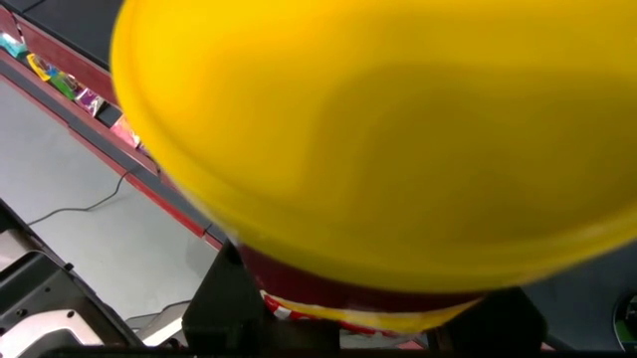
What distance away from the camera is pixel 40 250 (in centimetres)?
42.2

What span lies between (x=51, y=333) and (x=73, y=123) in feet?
4.553

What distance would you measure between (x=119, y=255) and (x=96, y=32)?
3.609 ft

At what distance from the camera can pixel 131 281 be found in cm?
124.2

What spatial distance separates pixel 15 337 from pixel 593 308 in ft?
1.872

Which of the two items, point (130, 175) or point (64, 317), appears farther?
point (130, 175)

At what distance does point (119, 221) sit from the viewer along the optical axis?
1333 mm

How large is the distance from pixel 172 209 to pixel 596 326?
1.241 m

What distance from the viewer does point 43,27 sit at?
1.441 feet

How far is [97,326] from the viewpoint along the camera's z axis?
395mm

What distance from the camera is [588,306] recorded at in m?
0.242

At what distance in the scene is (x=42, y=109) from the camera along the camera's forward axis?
5.046 feet

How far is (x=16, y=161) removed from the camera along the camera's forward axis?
1.454 metres

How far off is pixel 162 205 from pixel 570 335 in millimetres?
1291

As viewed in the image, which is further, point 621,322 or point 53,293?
point 53,293

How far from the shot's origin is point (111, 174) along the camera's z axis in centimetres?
139.4

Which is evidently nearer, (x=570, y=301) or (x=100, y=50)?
(x=570, y=301)

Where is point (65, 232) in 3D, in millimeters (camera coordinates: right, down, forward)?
(-1040, 207, 1339)

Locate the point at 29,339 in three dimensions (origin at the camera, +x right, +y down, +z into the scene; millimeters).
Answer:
(-330, 180, 375)

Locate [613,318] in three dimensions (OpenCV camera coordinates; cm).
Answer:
(21.6, 9.9, 23.7)

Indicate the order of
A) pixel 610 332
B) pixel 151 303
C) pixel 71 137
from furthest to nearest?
pixel 71 137 → pixel 151 303 → pixel 610 332

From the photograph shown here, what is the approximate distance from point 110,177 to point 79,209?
0.180 meters

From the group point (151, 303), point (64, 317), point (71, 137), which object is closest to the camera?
point (64, 317)
